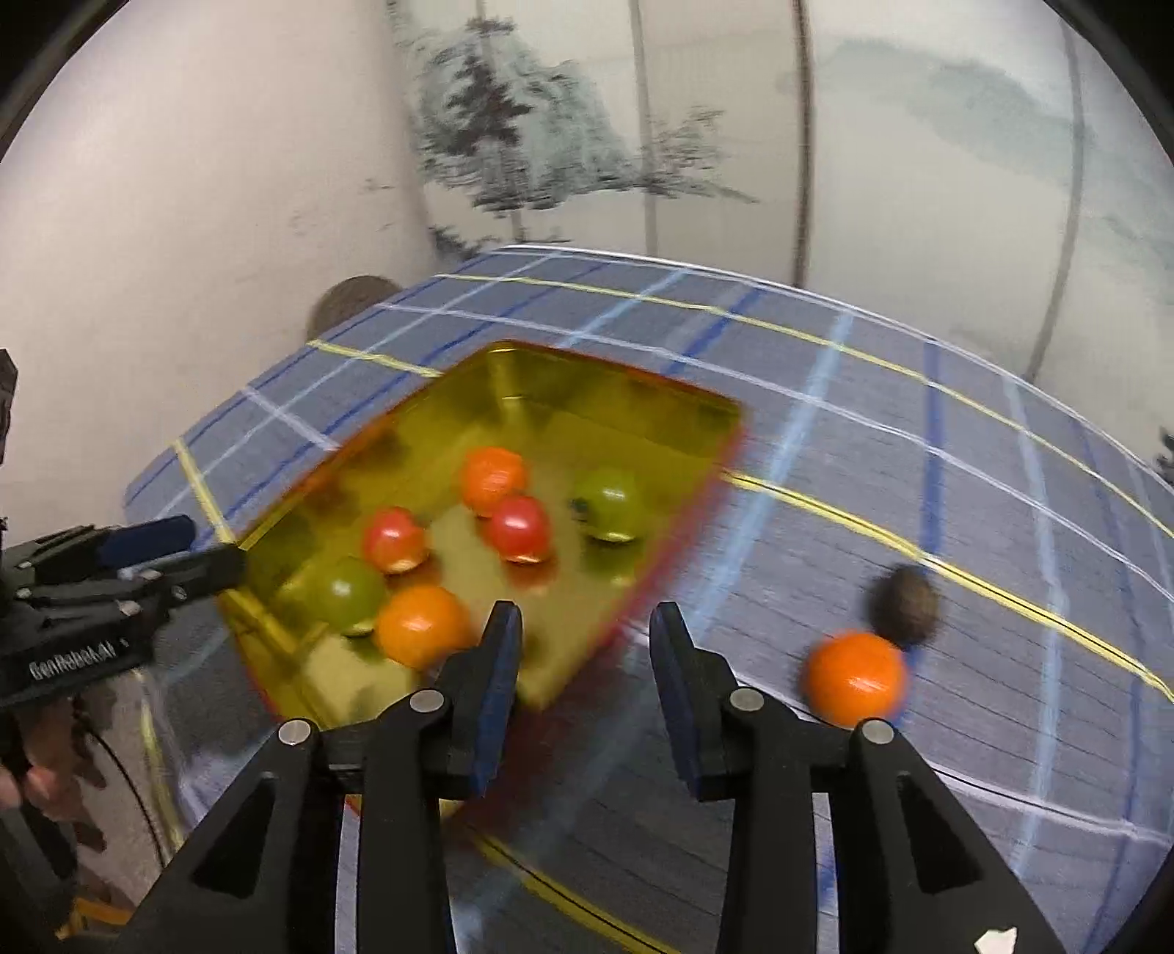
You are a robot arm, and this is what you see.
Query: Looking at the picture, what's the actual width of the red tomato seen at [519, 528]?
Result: 3.0 cm
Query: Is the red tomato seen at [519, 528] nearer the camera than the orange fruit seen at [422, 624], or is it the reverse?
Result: The orange fruit
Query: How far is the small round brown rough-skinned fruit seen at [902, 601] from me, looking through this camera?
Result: 14.9 cm
